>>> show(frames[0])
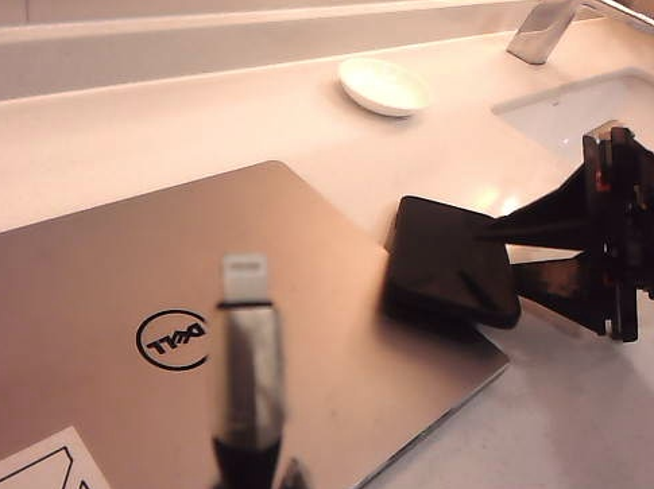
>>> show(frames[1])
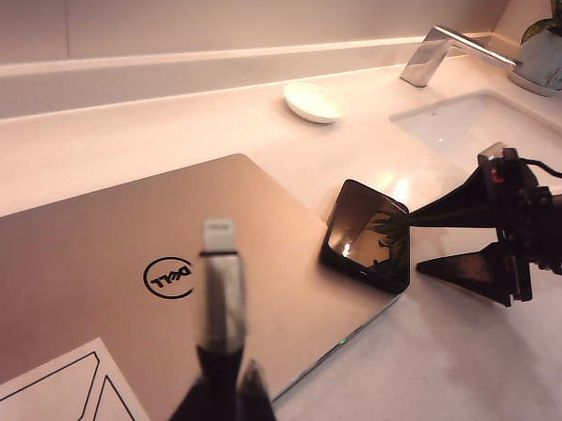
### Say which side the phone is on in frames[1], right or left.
right

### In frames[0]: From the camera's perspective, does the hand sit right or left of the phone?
left

